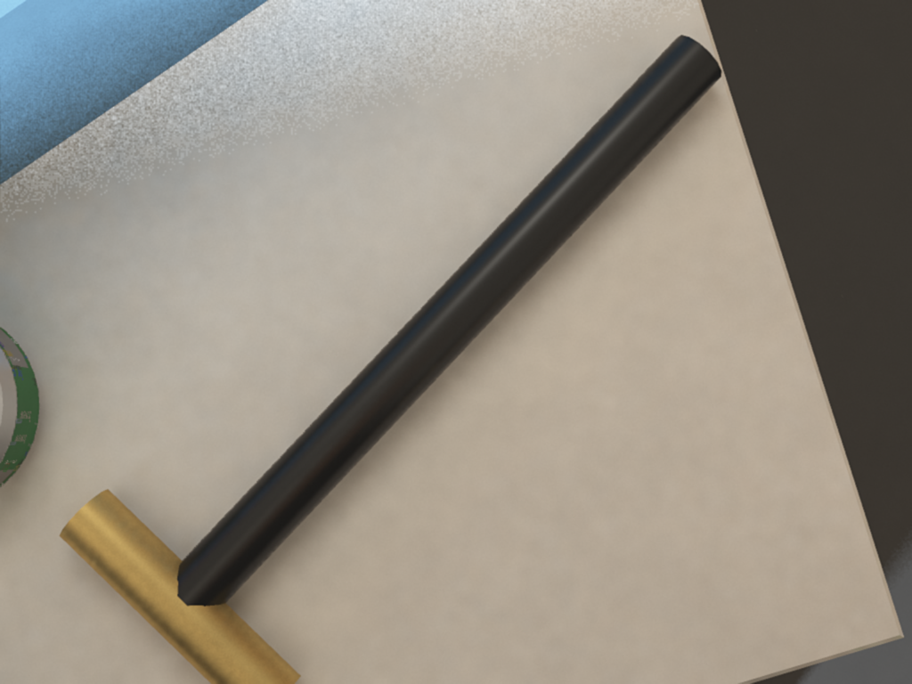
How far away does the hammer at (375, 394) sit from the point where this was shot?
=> 49.4 cm.
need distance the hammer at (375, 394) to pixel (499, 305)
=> 6.2 cm.
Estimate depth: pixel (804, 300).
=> 114.6 cm.
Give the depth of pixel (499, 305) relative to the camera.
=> 50.2 cm.
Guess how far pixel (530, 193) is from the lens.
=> 50.8 cm.
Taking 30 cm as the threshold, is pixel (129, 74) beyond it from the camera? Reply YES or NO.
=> YES.
